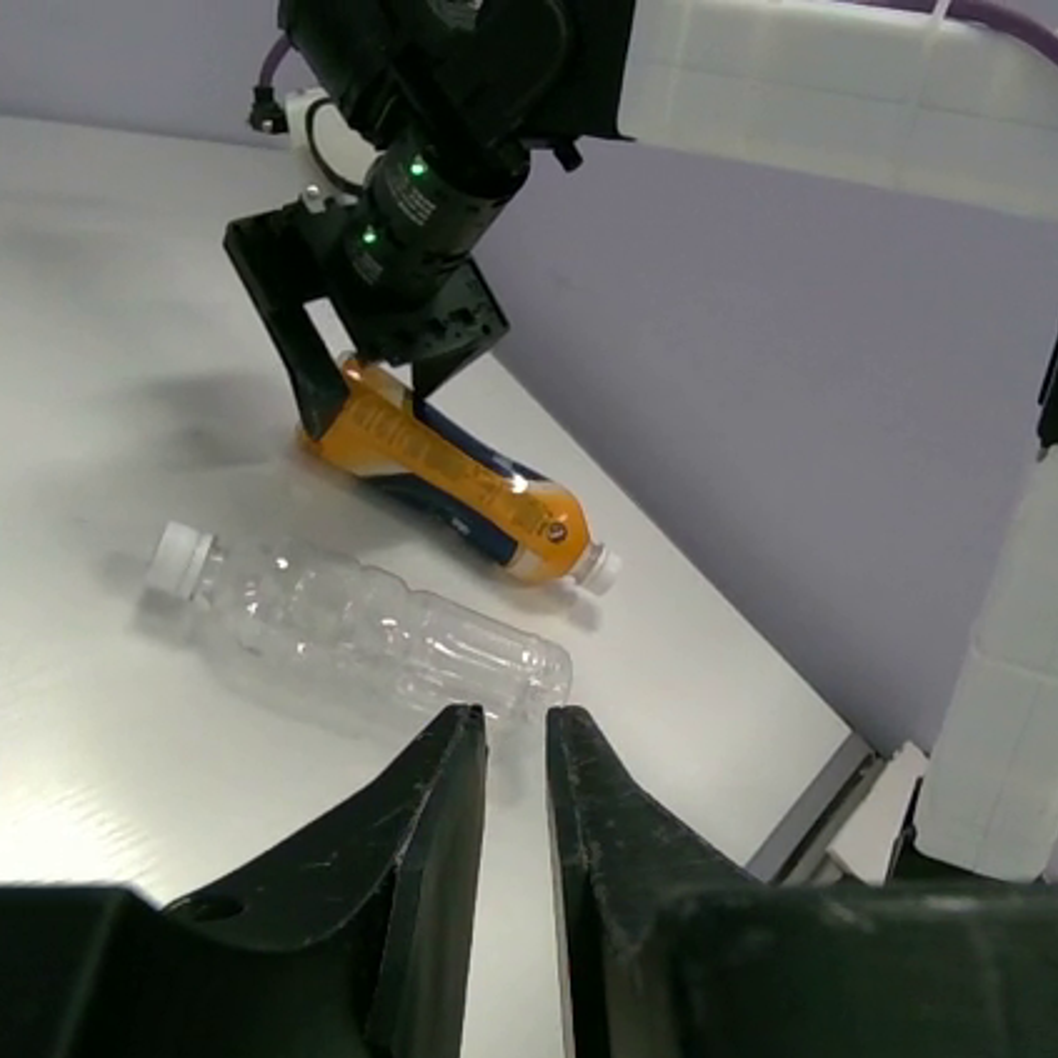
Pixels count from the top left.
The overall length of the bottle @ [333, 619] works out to 230 millimeters.
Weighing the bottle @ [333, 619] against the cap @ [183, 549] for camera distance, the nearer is the cap.
